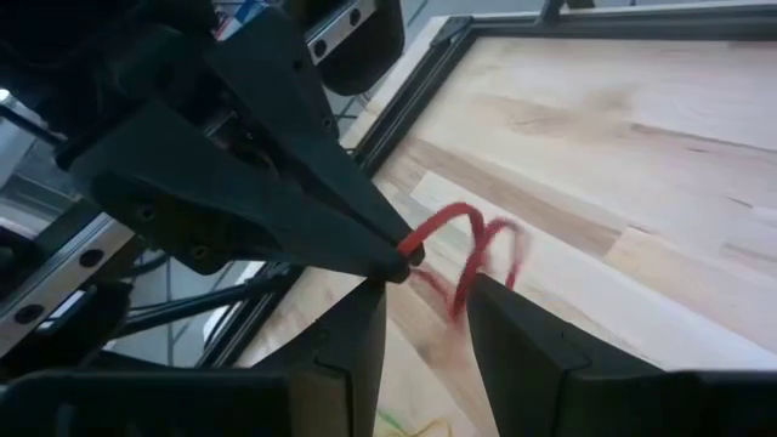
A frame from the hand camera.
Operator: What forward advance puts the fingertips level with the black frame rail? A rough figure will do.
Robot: 11 in
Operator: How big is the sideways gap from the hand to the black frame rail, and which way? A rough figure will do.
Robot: right by 11 in
